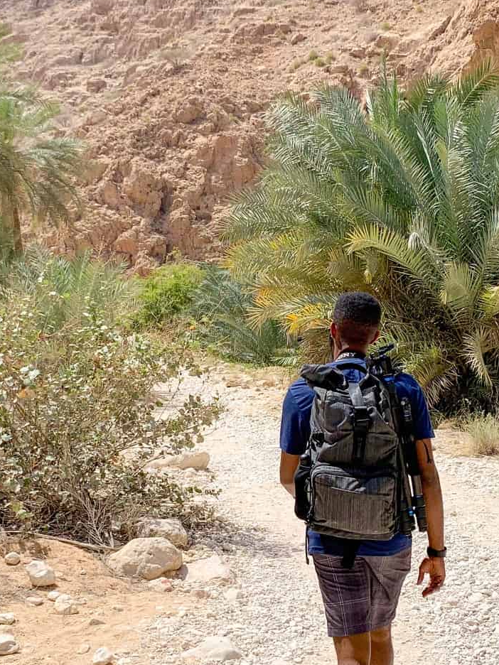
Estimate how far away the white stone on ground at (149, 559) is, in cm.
492.2
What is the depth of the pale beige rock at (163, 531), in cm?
530.1
